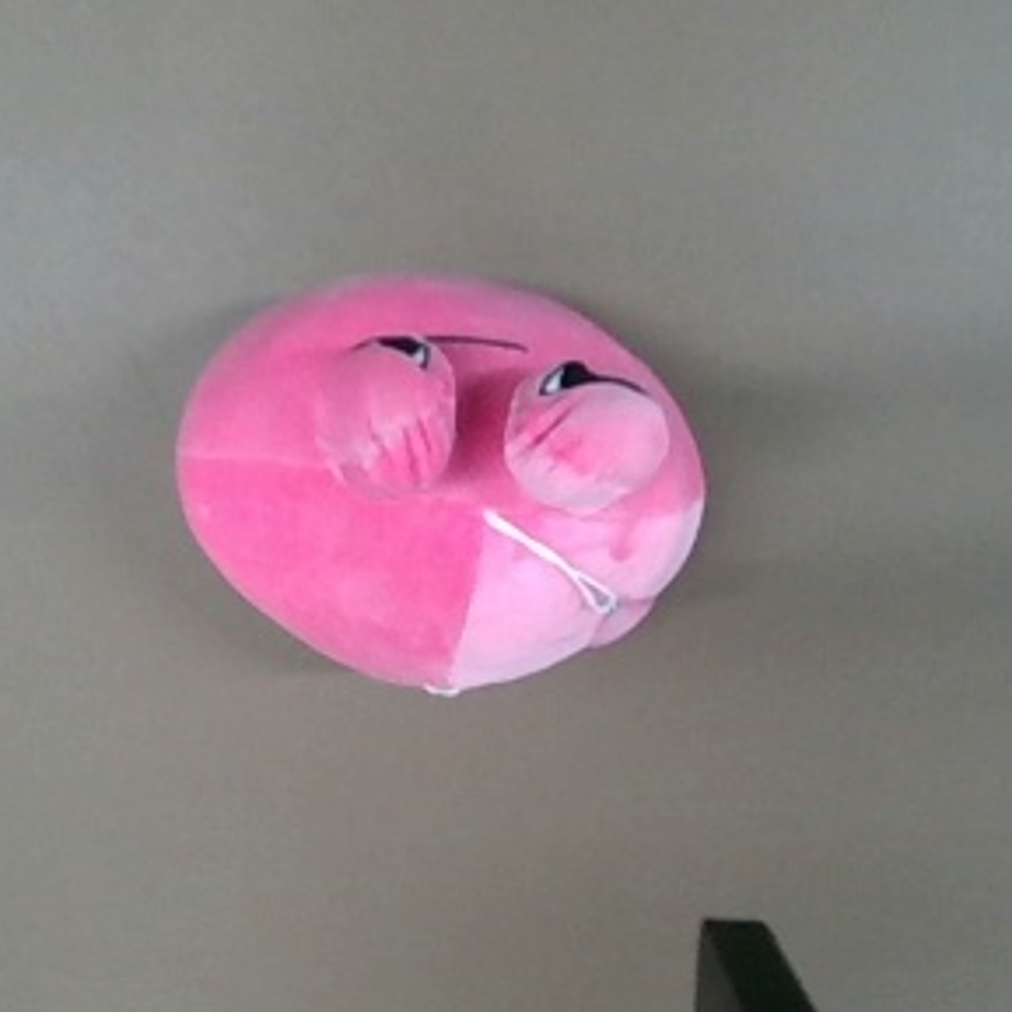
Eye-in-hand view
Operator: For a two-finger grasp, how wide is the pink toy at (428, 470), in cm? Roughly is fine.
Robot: My estimate is 17 centimetres.
